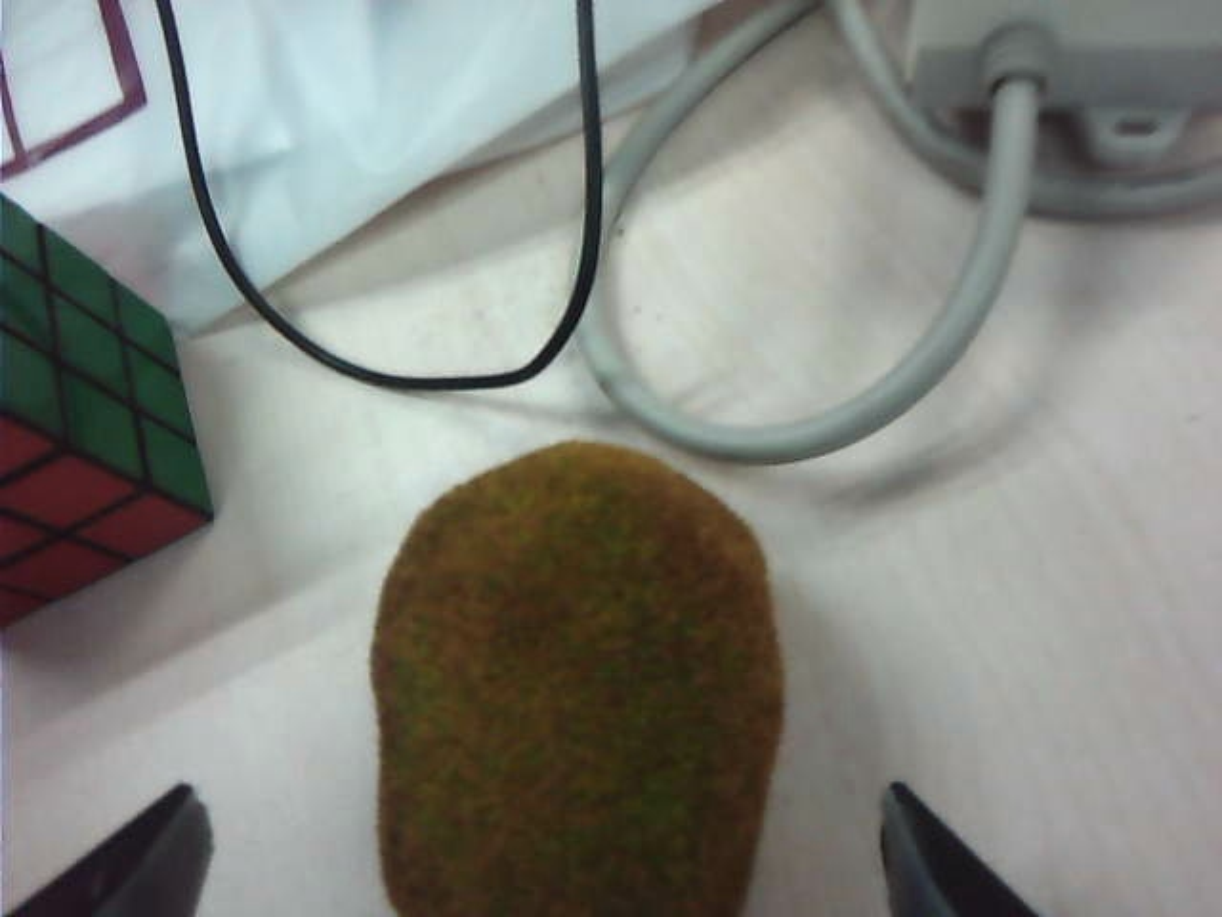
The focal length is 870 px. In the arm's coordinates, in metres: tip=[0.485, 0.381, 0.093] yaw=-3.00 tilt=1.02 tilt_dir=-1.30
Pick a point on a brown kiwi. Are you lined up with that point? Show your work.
Brown kiwi: pixel (573, 681)
Where the gripper would land if lowered vertically: (544, 795)
Gap right in the picture ≈ 0.004 m
Gap up in the picture ≈ 0.013 m
Picture right, in the arm's axes = (cos(yaw), sin(yaw)) = (cos(-3.00), sin(-3.00)) = (-0.990, -0.141)
Picture up, in the arm's axes = (-sin(yaw), cos(yaw)) = (0.141, -0.990)
Move = gap right · picture right + gap up · picture up = 0.004 · (-0.990, -0.141) + 0.013 · (0.141, -0.990) = (-0.002, -0.013) m
Goal = tip + move = (0.485, 0.381) + (-0.002, -0.013) = (0.483, 0.368) m
Distance to move = √((-0.002)² + (-0.013)²) = 0.013 m
Lined up (within 0.02 m)? 0.013 < 0.02, so yes
